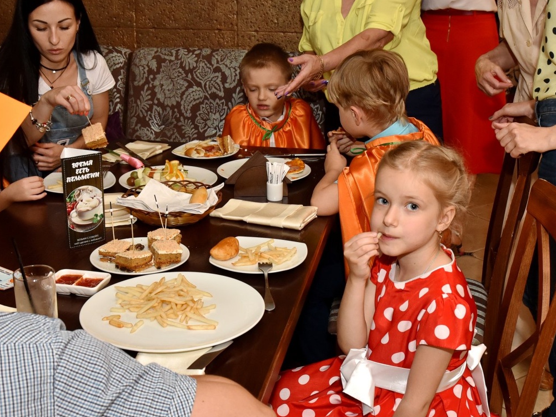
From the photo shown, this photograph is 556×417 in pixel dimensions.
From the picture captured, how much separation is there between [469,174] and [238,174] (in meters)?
0.74

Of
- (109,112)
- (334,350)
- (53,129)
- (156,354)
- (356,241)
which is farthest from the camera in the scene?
(109,112)

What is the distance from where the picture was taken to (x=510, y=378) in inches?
62.4

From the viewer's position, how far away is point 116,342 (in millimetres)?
1293

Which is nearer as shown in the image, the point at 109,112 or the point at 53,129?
the point at 53,129

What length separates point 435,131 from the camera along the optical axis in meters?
3.20

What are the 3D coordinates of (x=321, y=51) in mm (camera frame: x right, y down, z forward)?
(201, -720, 3117)

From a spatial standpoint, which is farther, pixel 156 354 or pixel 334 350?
pixel 334 350

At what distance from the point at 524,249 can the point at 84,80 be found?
212cm

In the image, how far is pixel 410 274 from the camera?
1.62m

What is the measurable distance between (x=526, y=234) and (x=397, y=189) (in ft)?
1.14

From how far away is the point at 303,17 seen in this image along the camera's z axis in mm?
3185

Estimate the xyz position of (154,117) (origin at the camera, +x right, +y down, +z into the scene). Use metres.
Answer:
(-0.67, -0.49, 3.74)

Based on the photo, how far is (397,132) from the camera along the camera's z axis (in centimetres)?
215

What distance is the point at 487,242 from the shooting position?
2.28 m

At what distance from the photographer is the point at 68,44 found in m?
2.85

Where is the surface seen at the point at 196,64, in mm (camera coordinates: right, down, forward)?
(-435, -776, 3684)

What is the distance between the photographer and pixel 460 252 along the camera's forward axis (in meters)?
3.75

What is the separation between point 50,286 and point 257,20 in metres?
2.79

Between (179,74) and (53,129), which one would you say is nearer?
(53,129)

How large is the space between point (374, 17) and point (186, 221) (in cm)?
140

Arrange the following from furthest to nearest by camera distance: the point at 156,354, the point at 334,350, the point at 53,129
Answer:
the point at 53,129 → the point at 334,350 → the point at 156,354

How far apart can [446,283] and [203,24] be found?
282 centimetres
